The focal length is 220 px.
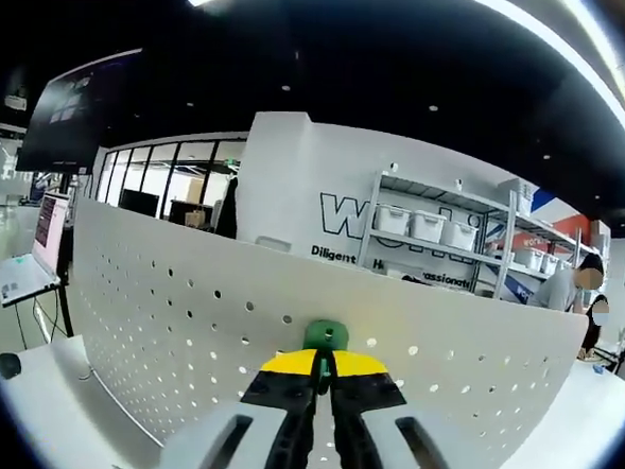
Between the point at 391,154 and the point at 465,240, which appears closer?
the point at 465,240

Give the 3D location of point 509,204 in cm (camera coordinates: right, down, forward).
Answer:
(199.5, -33.8, 160.7)

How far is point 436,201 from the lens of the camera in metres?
2.365

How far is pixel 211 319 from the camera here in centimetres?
13.9

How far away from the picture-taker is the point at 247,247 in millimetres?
133

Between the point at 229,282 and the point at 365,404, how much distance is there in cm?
10.8

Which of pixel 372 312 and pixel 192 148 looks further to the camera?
pixel 192 148

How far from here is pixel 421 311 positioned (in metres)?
0.108

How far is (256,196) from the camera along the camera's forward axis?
2660 millimetres

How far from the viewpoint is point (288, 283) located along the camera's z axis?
0.126m

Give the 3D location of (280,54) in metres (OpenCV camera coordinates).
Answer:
(-0.325, -1.767, 1.658)

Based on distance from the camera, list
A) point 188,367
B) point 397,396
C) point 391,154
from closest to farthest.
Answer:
point 397,396, point 188,367, point 391,154

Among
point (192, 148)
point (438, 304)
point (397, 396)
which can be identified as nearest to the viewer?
point (397, 396)

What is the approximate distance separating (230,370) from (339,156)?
2765 millimetres

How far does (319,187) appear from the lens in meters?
2.697

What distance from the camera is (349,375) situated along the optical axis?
0.260 ft

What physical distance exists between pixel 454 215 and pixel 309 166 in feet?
6.275

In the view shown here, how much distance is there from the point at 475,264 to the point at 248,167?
3129 mm

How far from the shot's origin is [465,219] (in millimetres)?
2300

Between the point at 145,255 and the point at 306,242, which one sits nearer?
the point at 145,255

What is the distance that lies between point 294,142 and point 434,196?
177.1cm

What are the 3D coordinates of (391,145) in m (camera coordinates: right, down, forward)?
(0.961, -1.107, 2.507)

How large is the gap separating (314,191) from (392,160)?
102.7 cm
